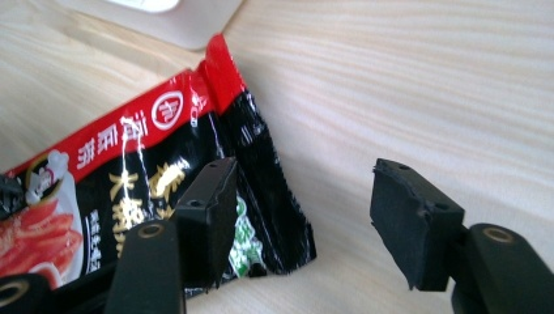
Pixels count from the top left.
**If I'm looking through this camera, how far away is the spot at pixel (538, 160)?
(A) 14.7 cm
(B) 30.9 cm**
(A) 14.7 cm

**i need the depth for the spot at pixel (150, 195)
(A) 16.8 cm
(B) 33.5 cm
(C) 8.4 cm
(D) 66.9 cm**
(A) 16.8 cm

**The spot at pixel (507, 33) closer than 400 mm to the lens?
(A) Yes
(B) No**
(A) Yes

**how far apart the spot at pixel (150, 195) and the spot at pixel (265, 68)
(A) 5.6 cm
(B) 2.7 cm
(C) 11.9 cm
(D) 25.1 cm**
(C) 11.9 cm

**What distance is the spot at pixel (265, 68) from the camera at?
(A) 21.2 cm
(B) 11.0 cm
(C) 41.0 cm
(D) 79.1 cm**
(A) 21.2 cm

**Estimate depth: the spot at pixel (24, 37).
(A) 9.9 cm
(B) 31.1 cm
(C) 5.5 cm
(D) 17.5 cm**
(B) 31.1 cm

